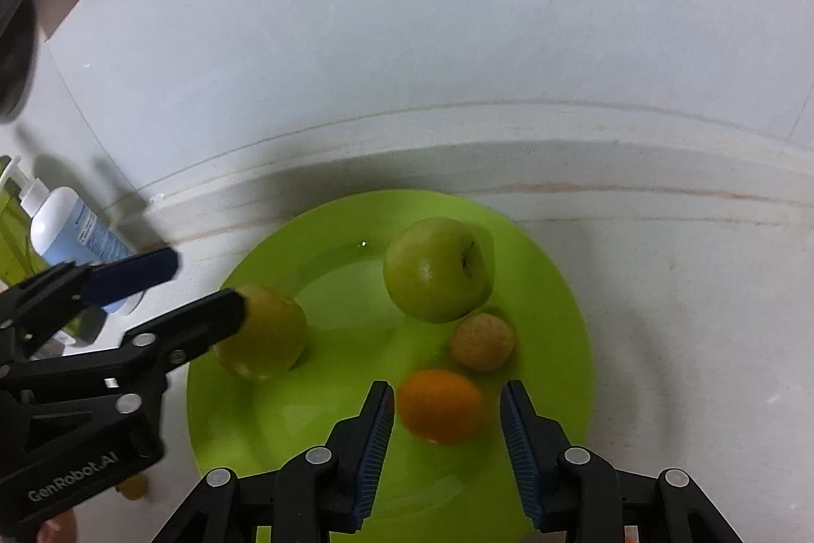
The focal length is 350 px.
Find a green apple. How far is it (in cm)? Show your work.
Location: (434, 268)
Edge pixels: (420, 221), (448, 321)
Size in pixels = √((448 − 420)² + (321 − 221)²) = 104 px
Physical size ≈ 4.8 cm
Depth = focal length × physical size / size in pixels = 350 × 4.8 / 104 = 16.2 cm
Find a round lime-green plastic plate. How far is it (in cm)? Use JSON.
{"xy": [446, 510], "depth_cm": 12.8}
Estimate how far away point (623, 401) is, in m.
0.156
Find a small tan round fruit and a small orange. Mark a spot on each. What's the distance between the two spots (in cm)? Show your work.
Small tan round fruit: at (481, 340), depth ≈ 15.1 cm
Small orange: at (437, 403), depth ≈ 13.3 cm
Offset in the image plane ≈ 3.0 cm
Depth offset = 15.1 − 13.3 = 1.8 cm
Straight-line distance = √(offset in the image plane² + depth offset²) = √(3.0² + 1.8²) = 3.5 cm
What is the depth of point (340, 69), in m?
0.163
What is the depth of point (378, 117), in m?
0.194
